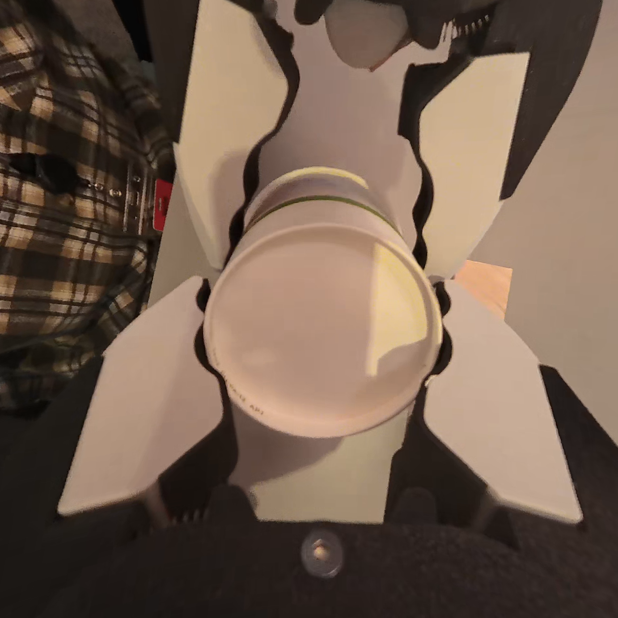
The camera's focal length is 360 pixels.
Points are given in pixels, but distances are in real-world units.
From pixel (178,306) to pixel (551,222) it is 0.298 meters.
Along the optical axis, pixel (551,222) lies beyond pixel (376,217) by 0.177 meters.
Pixel (453,112) has a depth from the camera of 0.096 meters.
The range from the camera to pixel (54,457) is 0.067 meters.
The depth of pixel (363,148) is 0.286 meters.
From the viewpoint of this photo, pixel (542,243) is 0.279 meters away.
